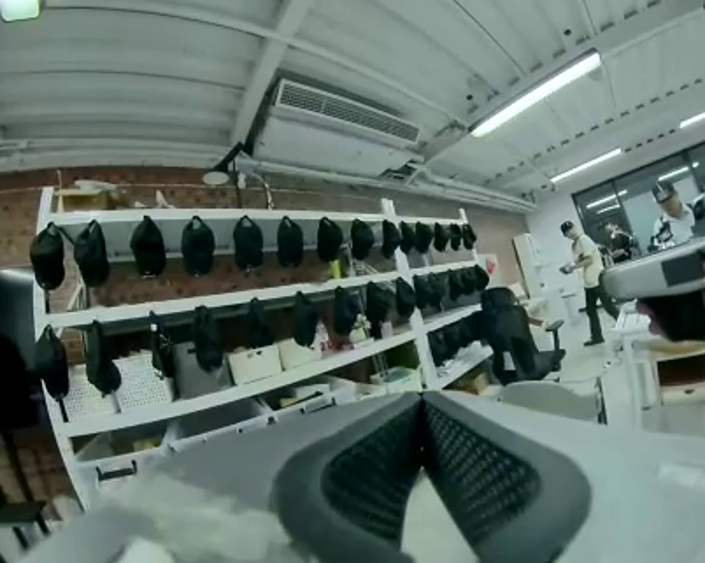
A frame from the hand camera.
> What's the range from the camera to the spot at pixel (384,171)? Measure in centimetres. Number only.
241.7
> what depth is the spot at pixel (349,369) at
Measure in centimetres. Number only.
204.3
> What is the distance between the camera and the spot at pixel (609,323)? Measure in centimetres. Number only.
265.9
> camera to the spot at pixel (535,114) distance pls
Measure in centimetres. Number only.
194.8
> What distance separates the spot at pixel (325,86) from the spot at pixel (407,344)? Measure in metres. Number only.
2.010
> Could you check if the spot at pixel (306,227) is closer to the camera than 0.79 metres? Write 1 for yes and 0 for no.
0
